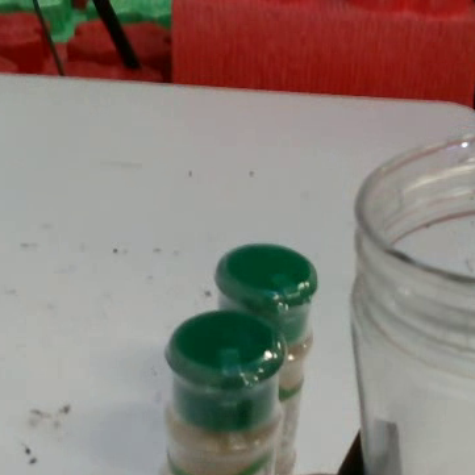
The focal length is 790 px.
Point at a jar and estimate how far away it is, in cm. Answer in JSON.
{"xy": [224, 354], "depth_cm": 24.1}
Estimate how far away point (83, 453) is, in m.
0.340
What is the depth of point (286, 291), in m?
0.275
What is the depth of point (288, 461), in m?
0.335
